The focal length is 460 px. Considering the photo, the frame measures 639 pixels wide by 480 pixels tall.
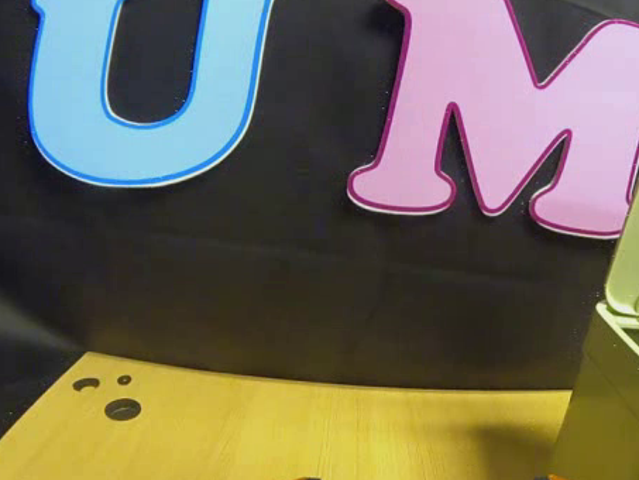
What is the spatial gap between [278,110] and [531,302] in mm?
394

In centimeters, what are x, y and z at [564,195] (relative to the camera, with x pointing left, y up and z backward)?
(-26.9, 6.3, -44.7)

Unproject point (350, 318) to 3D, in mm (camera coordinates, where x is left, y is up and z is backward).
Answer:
(-37, -110, -554)

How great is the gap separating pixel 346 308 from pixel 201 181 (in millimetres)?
244

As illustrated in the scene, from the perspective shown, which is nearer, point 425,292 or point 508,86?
point 508,86

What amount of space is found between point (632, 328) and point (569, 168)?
0.702 ft

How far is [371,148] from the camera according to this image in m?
0.449

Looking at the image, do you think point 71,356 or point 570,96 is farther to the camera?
point 71,356

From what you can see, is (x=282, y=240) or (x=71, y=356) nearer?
(x=282, y=240)

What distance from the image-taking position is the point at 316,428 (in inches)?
21.20

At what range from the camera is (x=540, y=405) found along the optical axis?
574 millimetres

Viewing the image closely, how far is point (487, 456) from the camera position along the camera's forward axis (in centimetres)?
47.0

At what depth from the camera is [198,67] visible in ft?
1.293

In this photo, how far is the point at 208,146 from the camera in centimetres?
43.0

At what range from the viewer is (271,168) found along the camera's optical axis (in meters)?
0.471

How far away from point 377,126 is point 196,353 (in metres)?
0.432

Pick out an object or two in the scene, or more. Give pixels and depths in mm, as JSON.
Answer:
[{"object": "pale wooden table", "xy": [364, 470], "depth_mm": 457}]

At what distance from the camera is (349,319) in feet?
1.822
